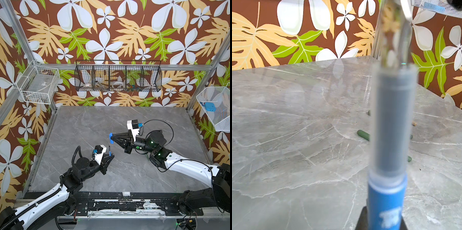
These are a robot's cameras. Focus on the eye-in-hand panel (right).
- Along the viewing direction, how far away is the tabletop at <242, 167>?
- It's 12.5 inches away.
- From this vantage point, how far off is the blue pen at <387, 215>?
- 2.0 inches from the camera.
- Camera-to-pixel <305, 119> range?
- The camera is 17.0 inches from pixel <305, 119>.
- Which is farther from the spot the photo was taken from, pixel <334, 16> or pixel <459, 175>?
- Pixel <334, 16> is deeper.
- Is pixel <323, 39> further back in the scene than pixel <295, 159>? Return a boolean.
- True
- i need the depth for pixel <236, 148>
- Looks like 13.7 inches.
